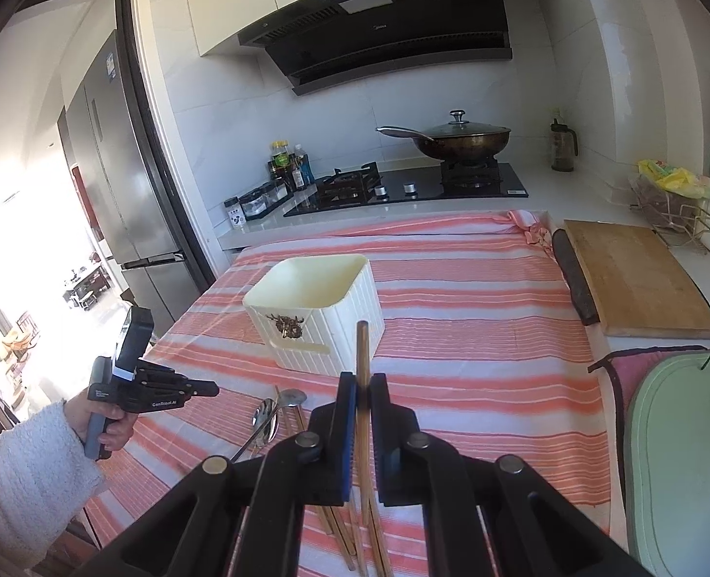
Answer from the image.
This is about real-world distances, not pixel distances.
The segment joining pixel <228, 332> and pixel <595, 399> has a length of 0.623 m.
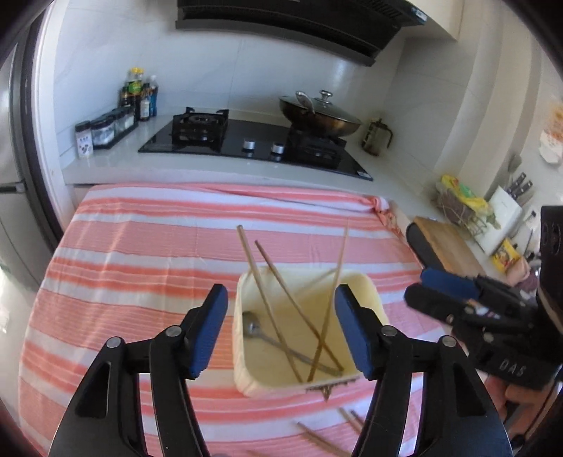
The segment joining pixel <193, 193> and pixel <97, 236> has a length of 0.241 m.
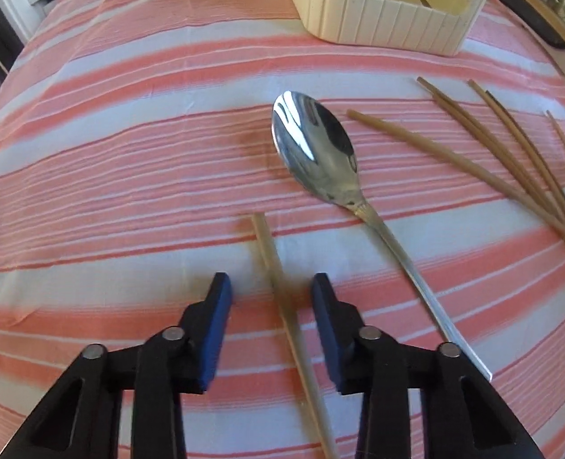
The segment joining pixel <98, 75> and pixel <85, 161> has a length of 0.087 m.
